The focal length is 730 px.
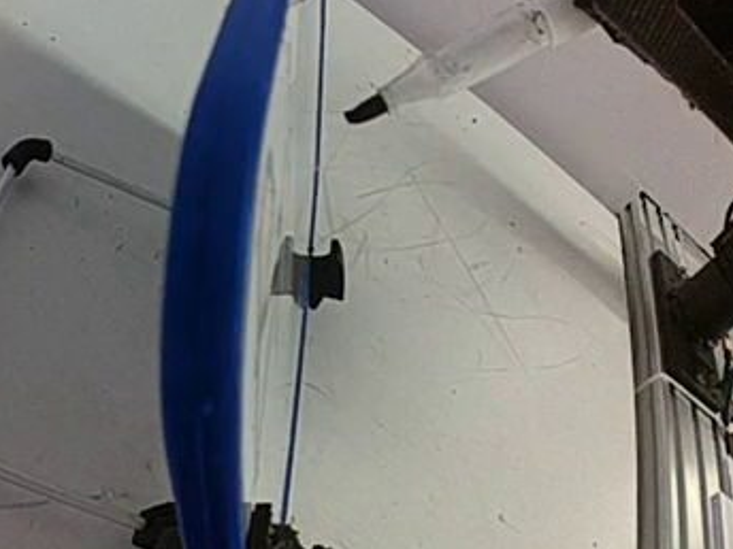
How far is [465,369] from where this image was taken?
0.425 metres

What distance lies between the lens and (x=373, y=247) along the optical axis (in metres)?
0.446

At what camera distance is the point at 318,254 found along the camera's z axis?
407mm

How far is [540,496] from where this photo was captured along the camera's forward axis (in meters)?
0.391

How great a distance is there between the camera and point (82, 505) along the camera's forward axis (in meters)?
0.231

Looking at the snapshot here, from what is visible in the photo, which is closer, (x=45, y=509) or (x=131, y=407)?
(x=45, y=509)

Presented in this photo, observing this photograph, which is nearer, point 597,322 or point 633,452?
point 633,452

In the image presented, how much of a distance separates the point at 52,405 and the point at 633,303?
0.534 metres

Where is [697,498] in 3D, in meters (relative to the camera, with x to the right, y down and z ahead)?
(0.241, 0.163, 0.474)

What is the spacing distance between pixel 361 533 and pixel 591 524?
0.567ft

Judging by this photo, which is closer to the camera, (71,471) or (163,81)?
(71,471)

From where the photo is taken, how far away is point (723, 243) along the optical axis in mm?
591

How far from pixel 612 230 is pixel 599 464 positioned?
0.354 metres

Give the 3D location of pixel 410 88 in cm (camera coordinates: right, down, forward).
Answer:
(0.7, -3.0, 11.5)

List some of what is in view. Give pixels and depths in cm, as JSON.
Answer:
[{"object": "white marker", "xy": [478, 64], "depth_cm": 11.3}]

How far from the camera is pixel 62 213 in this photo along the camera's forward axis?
0.306m

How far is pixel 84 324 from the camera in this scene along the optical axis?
27.9 cm

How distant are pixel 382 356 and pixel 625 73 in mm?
502
